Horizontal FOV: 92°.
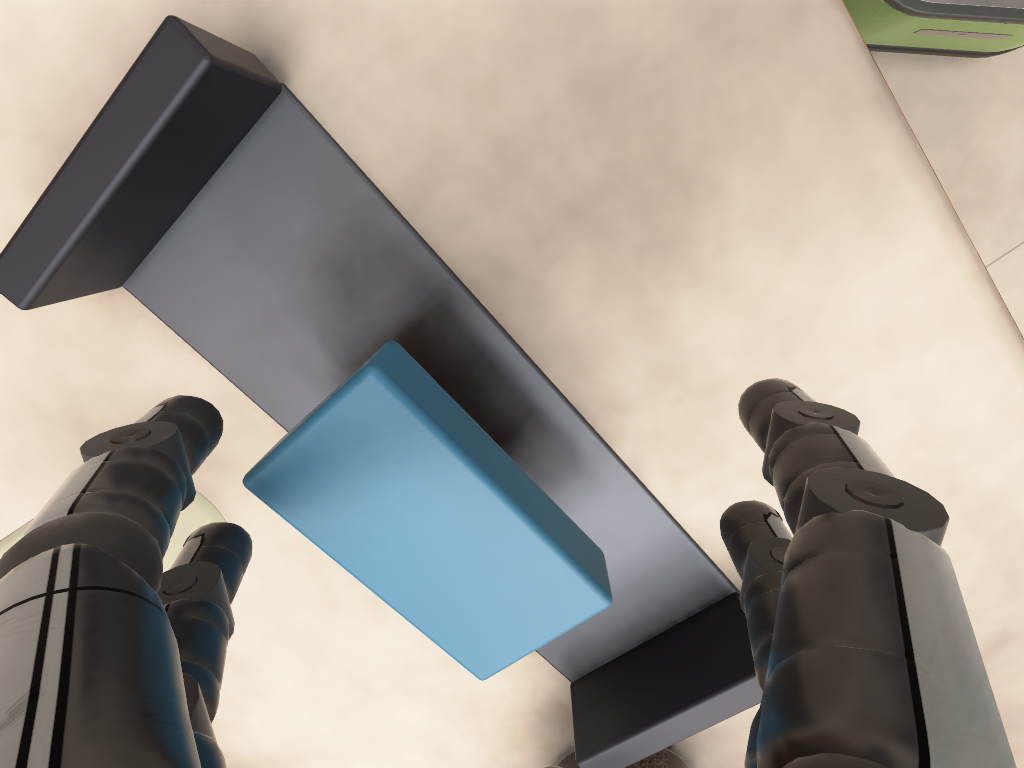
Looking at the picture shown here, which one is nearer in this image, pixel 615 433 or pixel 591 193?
pixel 591 193

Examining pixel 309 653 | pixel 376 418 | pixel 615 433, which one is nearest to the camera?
pixel 376 418

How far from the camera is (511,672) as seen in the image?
10.16 inches

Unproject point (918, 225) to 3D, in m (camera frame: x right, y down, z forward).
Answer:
(0.140, -0.055, 0.170)

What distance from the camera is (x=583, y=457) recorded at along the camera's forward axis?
207 millimetres

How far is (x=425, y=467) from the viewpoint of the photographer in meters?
0.143

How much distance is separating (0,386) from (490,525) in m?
0.221

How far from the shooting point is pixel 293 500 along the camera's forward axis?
0.488 feet

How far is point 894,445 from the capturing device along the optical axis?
201mm

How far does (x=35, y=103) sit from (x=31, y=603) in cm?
19.6

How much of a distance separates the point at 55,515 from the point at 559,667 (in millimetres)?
238

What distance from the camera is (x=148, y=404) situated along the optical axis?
20.8 cm

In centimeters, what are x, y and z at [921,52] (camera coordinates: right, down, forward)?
(71.2, -57.7, 85.6)

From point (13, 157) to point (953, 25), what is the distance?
110.6 centimetres

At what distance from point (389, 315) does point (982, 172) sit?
1.339 m

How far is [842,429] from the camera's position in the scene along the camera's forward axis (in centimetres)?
9.7

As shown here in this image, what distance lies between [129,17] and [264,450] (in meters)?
0.157

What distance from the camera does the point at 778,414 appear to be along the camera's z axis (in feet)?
0.343

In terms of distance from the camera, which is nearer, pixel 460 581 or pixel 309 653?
pixel 460 581

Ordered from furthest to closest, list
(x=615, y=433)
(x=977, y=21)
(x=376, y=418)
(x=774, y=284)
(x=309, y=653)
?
(x=977, y=21), (x=309, y=653), (x=615, y=433), (x=774, y=284), (x=376, y=418)

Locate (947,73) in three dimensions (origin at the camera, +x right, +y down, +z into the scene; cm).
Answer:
(82.4, -58.7, 93.1)

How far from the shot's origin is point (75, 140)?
17.0 centimetres

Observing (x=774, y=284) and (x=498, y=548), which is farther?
(x=774, y=284)
